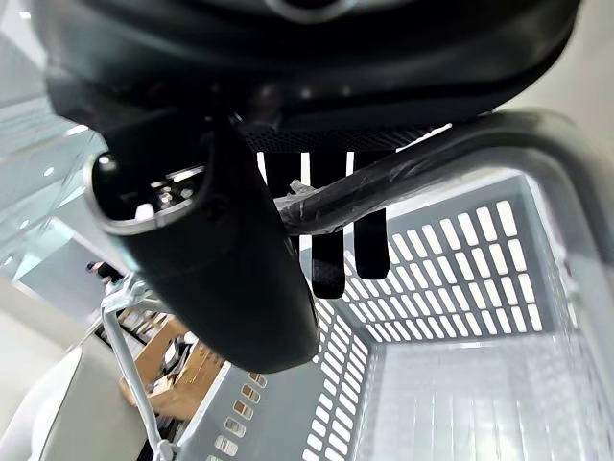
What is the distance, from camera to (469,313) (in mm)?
303

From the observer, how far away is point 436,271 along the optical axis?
0.931 ft

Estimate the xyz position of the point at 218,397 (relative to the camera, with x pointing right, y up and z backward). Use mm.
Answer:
(-71, -127, -235)

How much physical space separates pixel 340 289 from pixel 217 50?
106 mm

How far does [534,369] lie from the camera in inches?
10.46

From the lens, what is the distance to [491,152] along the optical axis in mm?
60

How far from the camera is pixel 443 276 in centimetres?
28.6

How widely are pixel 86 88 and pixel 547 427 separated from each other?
35.0 cm

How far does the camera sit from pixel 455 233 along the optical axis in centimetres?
25.3

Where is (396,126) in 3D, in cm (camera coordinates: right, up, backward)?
(2.0, 2.5, -6.3)

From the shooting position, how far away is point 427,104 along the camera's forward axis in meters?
0.06

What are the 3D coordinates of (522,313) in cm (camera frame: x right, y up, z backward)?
(21.1, -7.1, -28.2)

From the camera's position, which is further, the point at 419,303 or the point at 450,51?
the point at 419,303

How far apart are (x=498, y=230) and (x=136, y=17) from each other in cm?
27.2

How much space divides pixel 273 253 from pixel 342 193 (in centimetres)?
2.8

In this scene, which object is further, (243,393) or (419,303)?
(419,303)

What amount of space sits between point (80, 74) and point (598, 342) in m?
0.12

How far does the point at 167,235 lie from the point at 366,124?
0.149 feet

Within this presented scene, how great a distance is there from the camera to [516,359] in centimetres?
28.0

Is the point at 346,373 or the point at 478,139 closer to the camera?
the point at 478,139

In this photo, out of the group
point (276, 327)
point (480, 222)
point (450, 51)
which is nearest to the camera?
point (450, 51)

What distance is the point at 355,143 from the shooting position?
0.07 meters

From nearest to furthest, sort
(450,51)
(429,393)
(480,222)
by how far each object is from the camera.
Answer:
(450,51) → (480,222) → (429,393)
